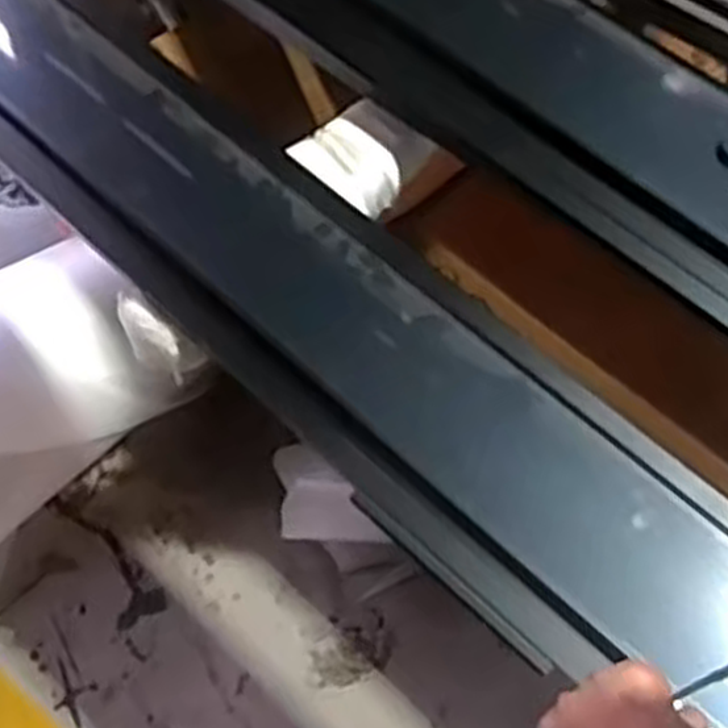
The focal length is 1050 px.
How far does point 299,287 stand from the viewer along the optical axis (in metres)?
0.83

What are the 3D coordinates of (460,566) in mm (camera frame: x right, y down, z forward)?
(66, 140, 725)

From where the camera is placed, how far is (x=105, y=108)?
0.94 metres

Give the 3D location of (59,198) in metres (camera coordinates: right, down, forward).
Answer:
(-0.255, -0.139, 0.886)

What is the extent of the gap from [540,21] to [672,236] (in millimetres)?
231

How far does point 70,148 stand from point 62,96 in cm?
6.2

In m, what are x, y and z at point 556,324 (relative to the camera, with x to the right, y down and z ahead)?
(0.288, -0.059, 1.590)

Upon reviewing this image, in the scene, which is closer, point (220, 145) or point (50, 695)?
point (220, 145)

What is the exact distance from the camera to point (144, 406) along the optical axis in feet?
5.37

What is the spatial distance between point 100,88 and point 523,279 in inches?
31.93

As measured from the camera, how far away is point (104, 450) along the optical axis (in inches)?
66.26

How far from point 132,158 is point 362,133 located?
19.7cm

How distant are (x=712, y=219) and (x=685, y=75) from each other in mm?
143

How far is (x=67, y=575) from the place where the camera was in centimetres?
167.7

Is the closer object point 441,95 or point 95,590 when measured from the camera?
point 441,95

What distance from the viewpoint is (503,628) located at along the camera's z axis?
705 mm

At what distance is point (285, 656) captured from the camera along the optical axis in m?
1.57

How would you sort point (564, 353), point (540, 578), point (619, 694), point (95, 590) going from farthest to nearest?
point (95, 590) → point (564, 353) → point (540, 578) → point (619, 694)

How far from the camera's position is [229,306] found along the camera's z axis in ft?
2.73

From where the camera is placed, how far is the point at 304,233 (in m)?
0.85

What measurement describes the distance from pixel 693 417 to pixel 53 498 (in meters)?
1.01

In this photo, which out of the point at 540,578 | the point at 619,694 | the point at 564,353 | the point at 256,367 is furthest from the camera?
the point at 564,353

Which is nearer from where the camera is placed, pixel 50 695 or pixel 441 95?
pixel 441 95
